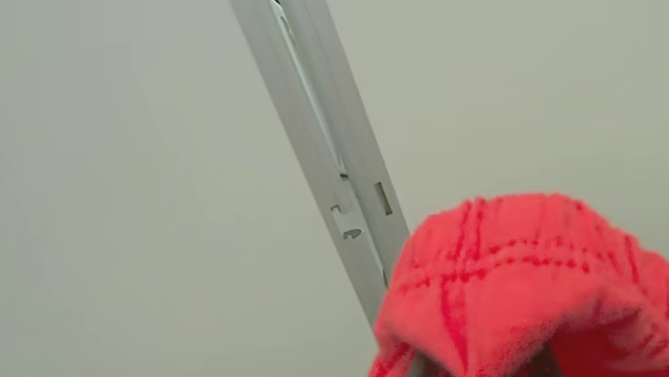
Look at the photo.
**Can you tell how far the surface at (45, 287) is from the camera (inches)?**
17

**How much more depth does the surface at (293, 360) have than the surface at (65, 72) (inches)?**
3

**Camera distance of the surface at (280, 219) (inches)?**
20

